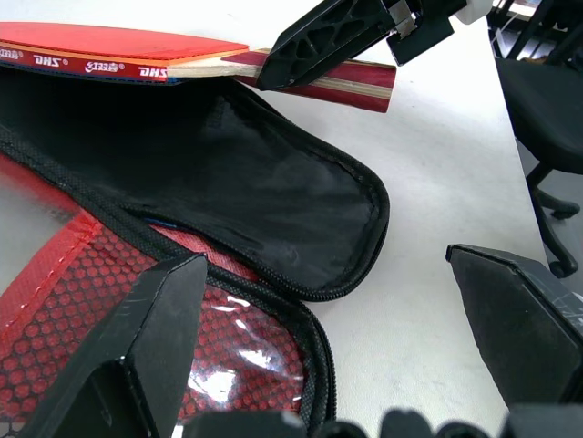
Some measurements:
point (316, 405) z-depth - 0.139 metres.
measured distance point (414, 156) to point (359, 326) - 0.165 metres.
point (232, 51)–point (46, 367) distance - 0.177 metres.
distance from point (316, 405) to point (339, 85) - 0.159 metres.
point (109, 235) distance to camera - 0.151 metres.
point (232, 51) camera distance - 0.206 metres.
